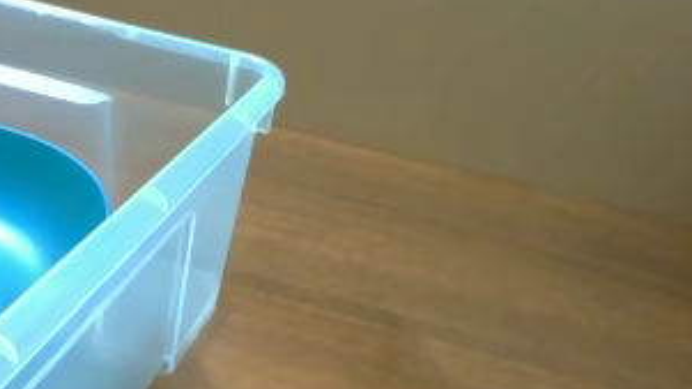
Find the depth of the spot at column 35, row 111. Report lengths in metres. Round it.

I'd say 0.40 m.

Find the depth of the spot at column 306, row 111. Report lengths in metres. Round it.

I'd say 0.64 m.

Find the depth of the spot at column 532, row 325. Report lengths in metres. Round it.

I'd say 0.45 m.

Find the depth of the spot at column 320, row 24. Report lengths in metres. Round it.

I'd say 0.60 m.

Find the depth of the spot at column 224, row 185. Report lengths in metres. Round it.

I'd say 0.34 m.

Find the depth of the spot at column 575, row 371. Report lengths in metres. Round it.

I'd say 0.42 m.

